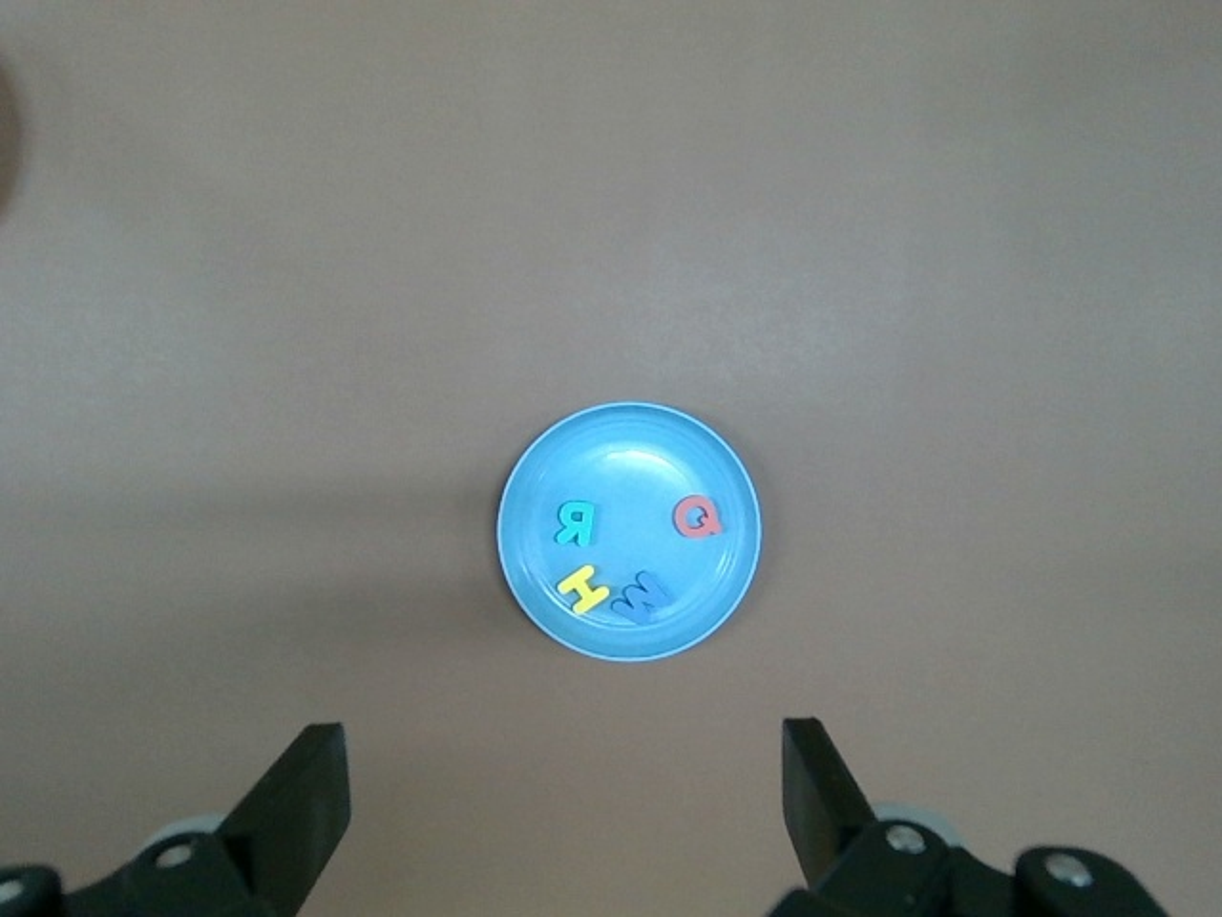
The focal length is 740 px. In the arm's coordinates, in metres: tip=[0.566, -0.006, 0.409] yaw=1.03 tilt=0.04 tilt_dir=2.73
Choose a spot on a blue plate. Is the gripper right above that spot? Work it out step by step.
Blue plate: pixel (631, 507)
Where the gripper would land: (599, 499)
Offset right in the image: about 0.025 m
Offset up in the image: about -0.006 m
Image right, in the arm's axes = (cos(yaw), sin(yaw)) = (cos(1.03), sin(1.03)) = (0.515, 0.857)
Image up, in the arm's axes = (-sin(yaw), cos(yaw)) = (-0.857, 0.515)
Move = offset right * image right + offset up * image up = 0.025 * (0.515, 0.857) + (-0.006) * (-0.857, 0.515) = (0.018, 0.018) m
Goal = tip + move = (0.566, -0.006) + (0.018, 0.018) = (0.584, 0.012) m
Length of the move = sqrt(0.018^2 + 0.018^2) = 0.025 m
Lined up (within 0.02 m)? 0.025 >= 0.02, so no
